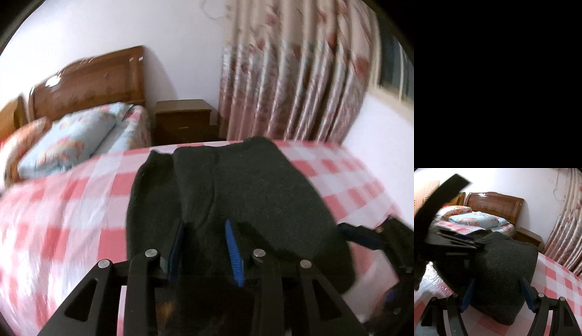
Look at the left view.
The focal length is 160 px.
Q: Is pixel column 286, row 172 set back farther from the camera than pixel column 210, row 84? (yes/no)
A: no
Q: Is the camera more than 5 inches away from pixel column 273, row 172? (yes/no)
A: yes
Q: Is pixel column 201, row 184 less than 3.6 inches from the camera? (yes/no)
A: no
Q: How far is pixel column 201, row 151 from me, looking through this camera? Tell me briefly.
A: Pixel column 201, row 151 sits about 9.1 inches away.
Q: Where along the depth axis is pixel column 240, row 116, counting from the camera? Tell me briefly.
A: It's 45.1 inches away.
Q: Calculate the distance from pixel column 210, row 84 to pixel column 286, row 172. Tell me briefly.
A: Approximately 61.0 inches.
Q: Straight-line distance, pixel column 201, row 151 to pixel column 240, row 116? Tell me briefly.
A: Around 41.8 inches, point to point.
